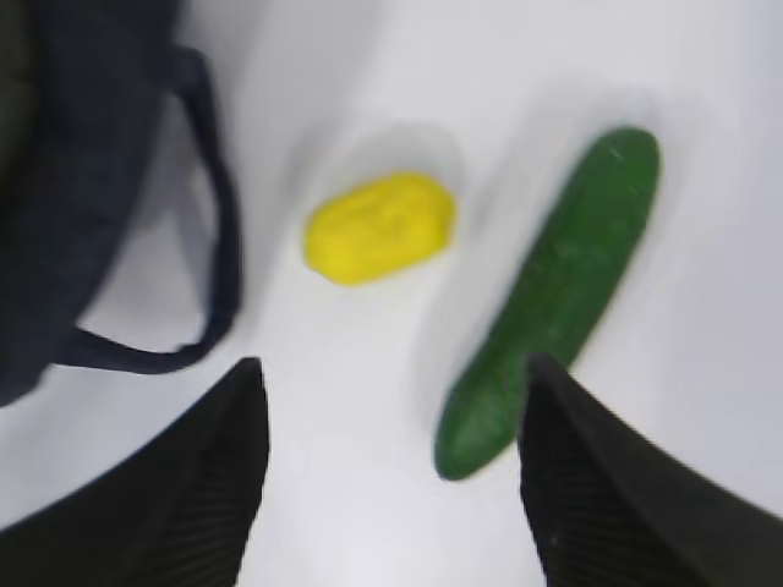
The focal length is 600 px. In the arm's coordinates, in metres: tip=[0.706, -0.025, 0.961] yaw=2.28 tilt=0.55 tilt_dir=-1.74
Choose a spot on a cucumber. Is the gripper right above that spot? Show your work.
Cucumber: pixel (571, 272)
Going straight down, the gripper lands at: (505, 326)
Error right in the image: about 0.028 m
Error up in the image: about 0.023 m
Image right, in the arm's axes = (cos(yaw), sin(yaw)) = (cos(2.28), sin(2.28)) = (-0.651, 0.759)
Image up, in the arm's axes = (-sin(yaw), cos(yaw)) = (-0.759, -0.651)
Move = error right * image right + error up * image up = 0.028 * (-0.651, 0.759) + 0.023 * (-0.759, -0.651) = (-0.036, 0.006) m
Goal = tip + move = (0.706, -0.025) + (-0.036, 0.006) = (0.670, -0.019) m
Length of the move = sqrt((-0.036)^2 + 0.006^2) = 0.036 m
Lined up (within 0.02 m)? 0.036 >= 0.02, so no
